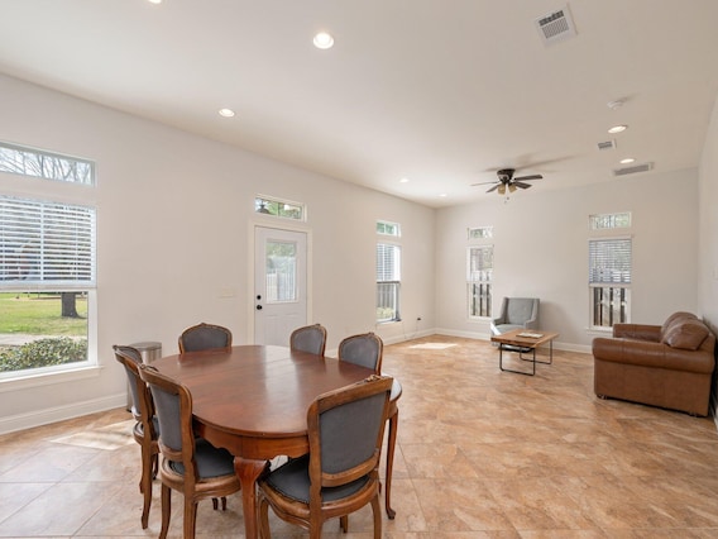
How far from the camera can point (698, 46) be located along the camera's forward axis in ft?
8.73

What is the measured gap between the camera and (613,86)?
3175mm

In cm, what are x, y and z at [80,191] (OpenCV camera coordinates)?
(-264, -73, 328)

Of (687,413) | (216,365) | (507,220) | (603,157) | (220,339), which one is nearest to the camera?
(216,365)

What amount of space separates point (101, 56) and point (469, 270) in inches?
277

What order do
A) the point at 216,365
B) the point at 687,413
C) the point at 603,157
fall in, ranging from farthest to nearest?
the point at 603,157 → the point at 687,413 → the point at 216,365

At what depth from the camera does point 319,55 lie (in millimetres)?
2655

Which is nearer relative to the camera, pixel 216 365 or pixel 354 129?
pixel 216 365

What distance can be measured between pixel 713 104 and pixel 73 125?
6010 mm

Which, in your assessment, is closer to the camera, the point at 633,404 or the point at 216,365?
the point at 216,365

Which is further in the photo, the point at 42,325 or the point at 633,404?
the point at 633,404

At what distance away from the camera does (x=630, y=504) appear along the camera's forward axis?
2.21 metres

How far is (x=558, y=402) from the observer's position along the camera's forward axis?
3.92 metres

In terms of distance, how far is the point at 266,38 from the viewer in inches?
97.0

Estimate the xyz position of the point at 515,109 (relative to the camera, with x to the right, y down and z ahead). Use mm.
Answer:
(1511, -1560, 3576)

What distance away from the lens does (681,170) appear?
18.8ft

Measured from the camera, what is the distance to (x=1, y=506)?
200 cm

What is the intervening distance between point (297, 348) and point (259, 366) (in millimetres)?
642

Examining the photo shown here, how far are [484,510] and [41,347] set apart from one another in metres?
3.87

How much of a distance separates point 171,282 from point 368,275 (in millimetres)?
3531

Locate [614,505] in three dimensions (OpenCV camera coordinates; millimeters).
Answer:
(1502, 1391, 2189)

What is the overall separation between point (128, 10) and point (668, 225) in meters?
7.29

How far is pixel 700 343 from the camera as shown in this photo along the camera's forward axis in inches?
138
